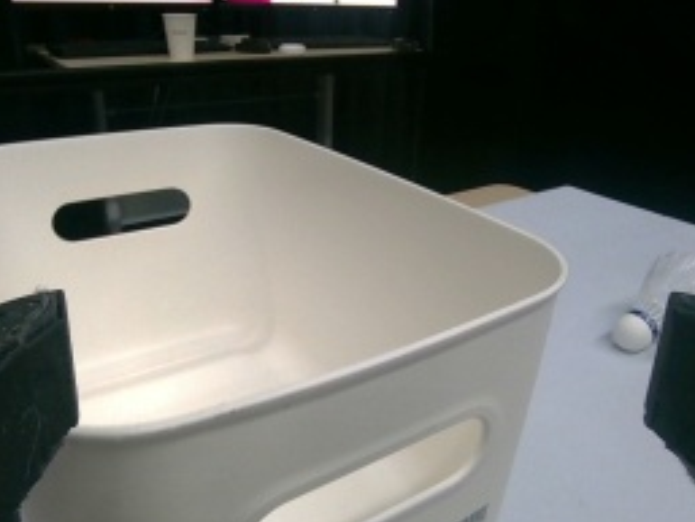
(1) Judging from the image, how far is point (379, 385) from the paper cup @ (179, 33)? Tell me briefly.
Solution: ~131.6 centimeters
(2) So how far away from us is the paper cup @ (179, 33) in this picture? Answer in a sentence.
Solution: The paper cup @ (179, 33) sits about 128.5 centimeters away.
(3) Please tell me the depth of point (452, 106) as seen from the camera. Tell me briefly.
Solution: Somewhere near 155.5 centimeters.
